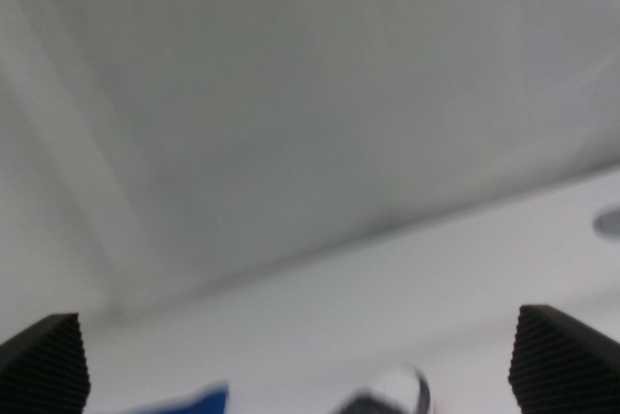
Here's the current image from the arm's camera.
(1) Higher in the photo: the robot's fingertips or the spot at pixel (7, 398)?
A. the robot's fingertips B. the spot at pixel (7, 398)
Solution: A
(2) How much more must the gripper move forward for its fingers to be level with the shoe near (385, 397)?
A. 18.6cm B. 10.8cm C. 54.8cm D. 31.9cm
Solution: A
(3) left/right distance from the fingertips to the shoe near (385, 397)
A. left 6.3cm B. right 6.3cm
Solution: B
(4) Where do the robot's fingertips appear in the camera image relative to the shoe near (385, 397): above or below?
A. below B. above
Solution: B
